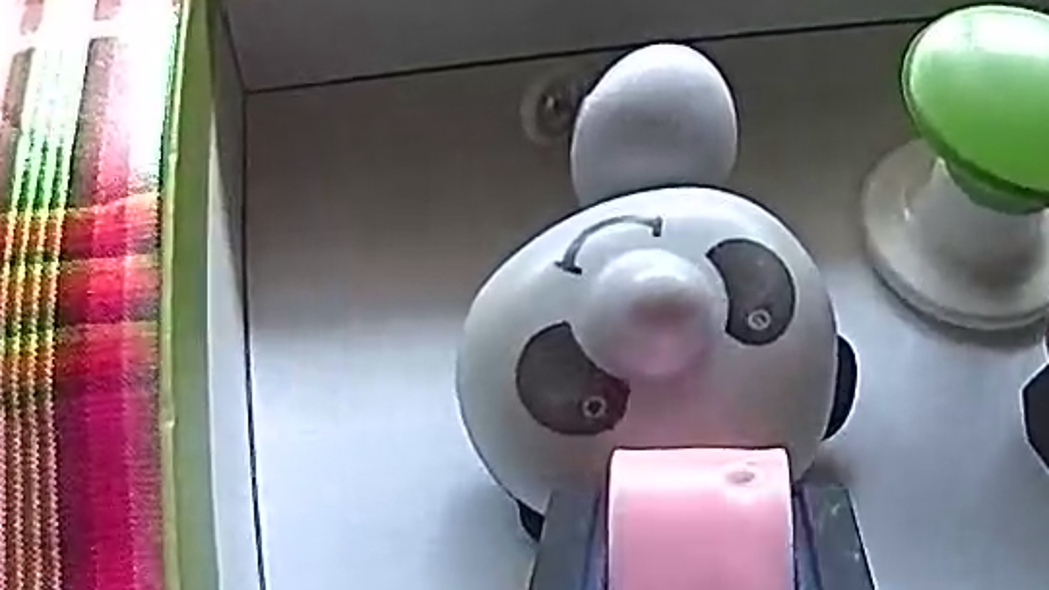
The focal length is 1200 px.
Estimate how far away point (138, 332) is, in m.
0.15
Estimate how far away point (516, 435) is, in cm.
12.7
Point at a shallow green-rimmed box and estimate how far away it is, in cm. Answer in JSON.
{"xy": [353, 167], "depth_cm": 16.6}
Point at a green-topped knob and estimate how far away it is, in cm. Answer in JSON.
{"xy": [1032, 115], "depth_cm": 14.3}
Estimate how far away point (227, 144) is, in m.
0.15
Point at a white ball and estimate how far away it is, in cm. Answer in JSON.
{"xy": [654, 123], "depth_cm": 14.7}
